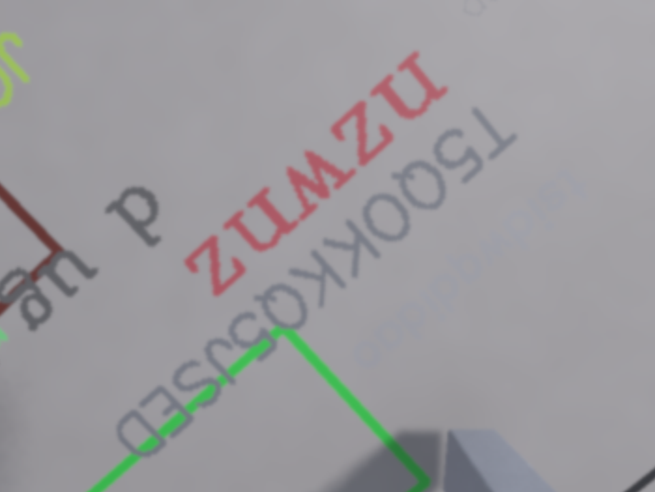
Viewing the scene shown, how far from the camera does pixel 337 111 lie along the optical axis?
4.56 inches

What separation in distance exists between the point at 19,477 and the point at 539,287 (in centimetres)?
11.6

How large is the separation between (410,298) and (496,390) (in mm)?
27

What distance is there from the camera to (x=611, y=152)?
0.123 metres

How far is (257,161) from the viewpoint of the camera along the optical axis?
0.115 meters

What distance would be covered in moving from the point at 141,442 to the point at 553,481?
8.9 centimetres

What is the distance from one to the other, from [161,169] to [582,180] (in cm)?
8.4

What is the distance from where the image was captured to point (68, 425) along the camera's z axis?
0.116 metres

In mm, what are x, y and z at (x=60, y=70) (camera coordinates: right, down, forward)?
(-51, -34, 109)

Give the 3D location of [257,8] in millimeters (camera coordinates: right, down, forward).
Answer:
(-13, -45, 112)

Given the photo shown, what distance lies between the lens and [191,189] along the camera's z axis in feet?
0.374

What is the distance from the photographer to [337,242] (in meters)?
0.119

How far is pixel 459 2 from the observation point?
11.6cm

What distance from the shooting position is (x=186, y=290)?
11.6 centimetres

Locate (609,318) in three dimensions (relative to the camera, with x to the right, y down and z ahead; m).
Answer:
(0.058, 0.015, 0.127)

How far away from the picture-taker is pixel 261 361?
0.392ft

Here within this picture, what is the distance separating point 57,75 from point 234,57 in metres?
0.034
